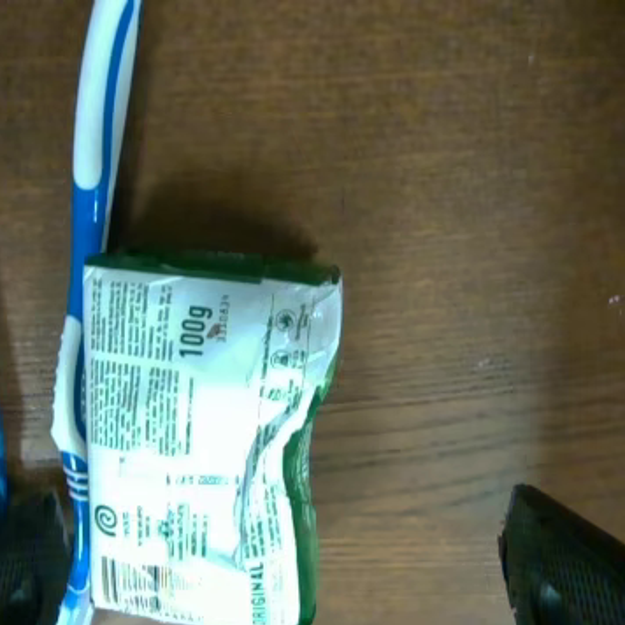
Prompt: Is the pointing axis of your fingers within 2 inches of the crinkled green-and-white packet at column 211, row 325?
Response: yes

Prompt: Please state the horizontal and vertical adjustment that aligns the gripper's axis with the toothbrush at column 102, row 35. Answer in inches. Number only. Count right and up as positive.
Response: [-1.6, +2.9]

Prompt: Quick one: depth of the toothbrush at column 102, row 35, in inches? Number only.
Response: 4.9

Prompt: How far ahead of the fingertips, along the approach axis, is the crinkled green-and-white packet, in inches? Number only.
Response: 1.3

